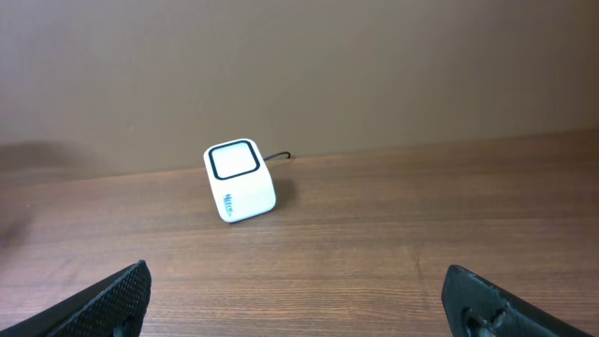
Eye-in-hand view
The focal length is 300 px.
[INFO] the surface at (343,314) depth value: 29.1 cm
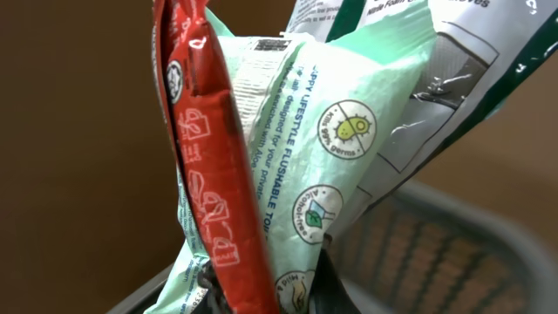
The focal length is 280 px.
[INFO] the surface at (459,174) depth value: 48.9 cm
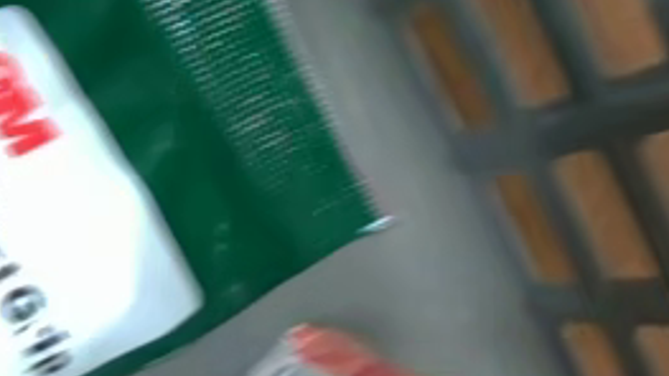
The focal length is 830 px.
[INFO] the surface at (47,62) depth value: 14.5 cm
